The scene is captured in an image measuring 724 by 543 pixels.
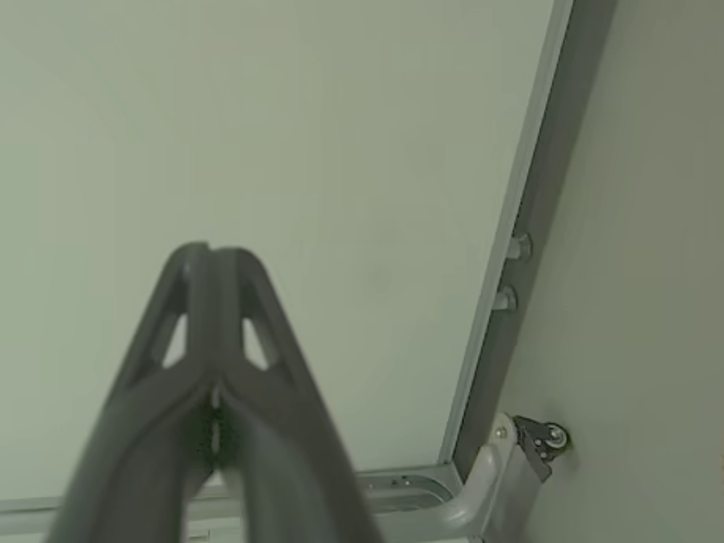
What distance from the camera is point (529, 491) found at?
1.146 metres

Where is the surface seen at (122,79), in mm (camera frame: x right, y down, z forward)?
(-247, -203, 770)

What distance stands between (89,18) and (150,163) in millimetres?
174

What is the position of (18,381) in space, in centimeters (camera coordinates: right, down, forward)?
(-45.9, 14.8, 97.3)

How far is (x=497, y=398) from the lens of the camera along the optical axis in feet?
4.047

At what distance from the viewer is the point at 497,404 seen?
1.237 meters

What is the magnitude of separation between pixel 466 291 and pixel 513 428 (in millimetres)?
185

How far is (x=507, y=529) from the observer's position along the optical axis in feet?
4.003

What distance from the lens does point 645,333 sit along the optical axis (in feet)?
2.929

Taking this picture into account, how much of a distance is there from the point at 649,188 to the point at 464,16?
261 mm

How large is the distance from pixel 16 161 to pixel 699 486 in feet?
2.538

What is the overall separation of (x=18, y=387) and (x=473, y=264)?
0.627 metres

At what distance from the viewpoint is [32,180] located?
0.808 metres

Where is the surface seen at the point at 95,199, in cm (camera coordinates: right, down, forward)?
(-30.2, -8.4, 84.3)

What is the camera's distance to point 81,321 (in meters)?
0.938

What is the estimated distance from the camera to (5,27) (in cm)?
70.6

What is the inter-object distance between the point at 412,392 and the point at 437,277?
0.209 meters

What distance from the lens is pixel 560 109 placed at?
1014mm
